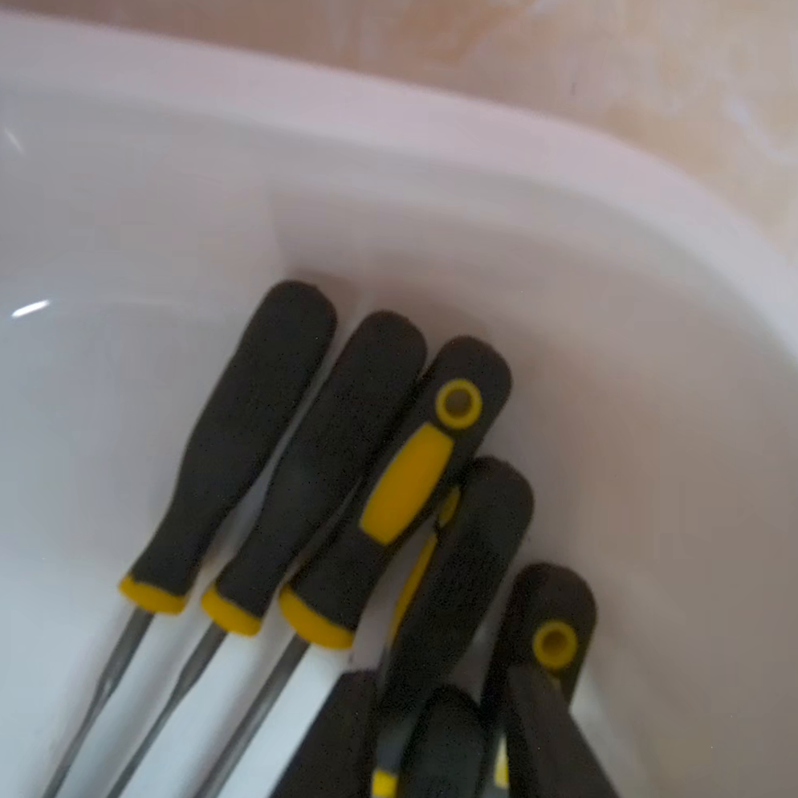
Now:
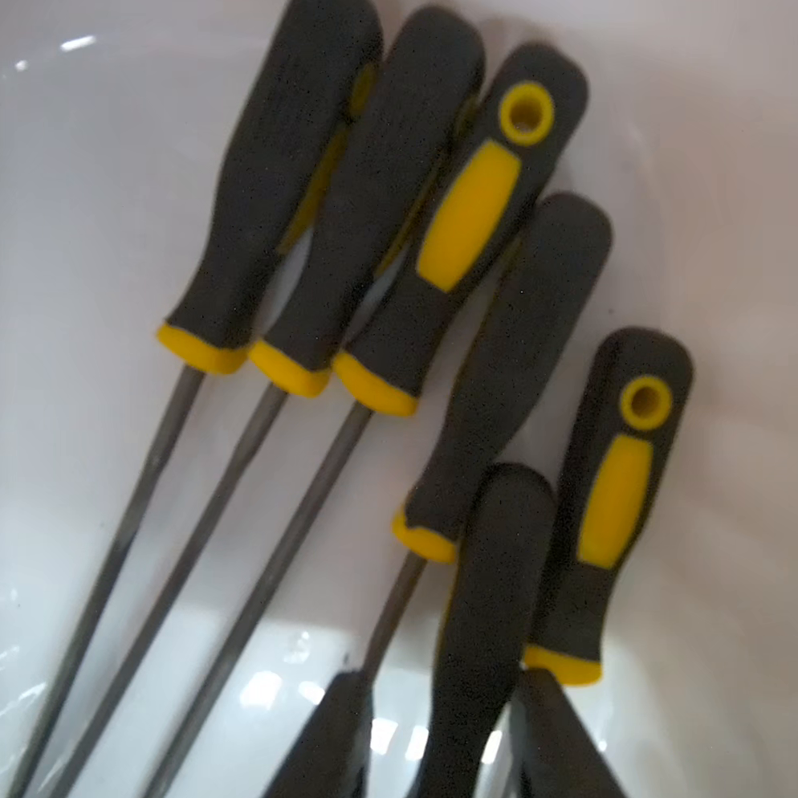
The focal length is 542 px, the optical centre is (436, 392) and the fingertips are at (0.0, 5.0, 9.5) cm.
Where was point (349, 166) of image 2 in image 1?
[305, 445]
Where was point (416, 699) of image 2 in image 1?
out of view
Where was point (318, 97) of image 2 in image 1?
[282, 389]
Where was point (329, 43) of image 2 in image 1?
[295, 347]
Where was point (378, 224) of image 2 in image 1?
[329, 491]
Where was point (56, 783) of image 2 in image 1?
out of view
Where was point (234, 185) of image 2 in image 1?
[198, 459]
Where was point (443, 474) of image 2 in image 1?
[385, 719]
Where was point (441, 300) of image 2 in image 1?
[380, 550]
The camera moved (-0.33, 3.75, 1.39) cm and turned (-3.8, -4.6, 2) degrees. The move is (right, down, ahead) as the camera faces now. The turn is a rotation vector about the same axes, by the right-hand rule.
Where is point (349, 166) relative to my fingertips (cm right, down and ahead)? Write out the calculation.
In image 1: (305, 445)
Lens distortion: small
Without the rotation = (305, 445) rotated by (3.8, 4.6, -2) degrees = (352, 412)
Shift in y = 412 − 166 = 246 px
Pixels from centre = 412 − 392 = 20 px
Depth = (focal length × move down − pixels from centre × move ahead) ÷ shift = (542 × 3.75 − 20 × 1.39) ÷ 246 = (2032.5 − 27.8) ÷ 246 = 2004.7 ÷ 246 = 8.1 cm
Right of the camera ≈ -1.3 cm
Down from the camera ≈ -3.2 cm
Offset = (right, down, depth) − fingertips = (-1.3, -3.2, 8.1) − (0.0, 5.0, 9.5) = (-1.3, -8.2, -1.4) cm
Would closing now pinch that exact spot? no
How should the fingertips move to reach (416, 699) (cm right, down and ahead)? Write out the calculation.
In image 1: out of view, so can't triangulate
Depth ≈ 11.6 cm
Right of the camera ≈ -0.4 cm
Down from the camera ≈ 6.2 cm
Offset = (right, down, depth) − fingertips = (-0.4, 6.2, 11.6) − (0.0, 5.0, 9.5) = (-0.4, 1.2, 2.1) cm
Would closing now pinch that exact spot? no
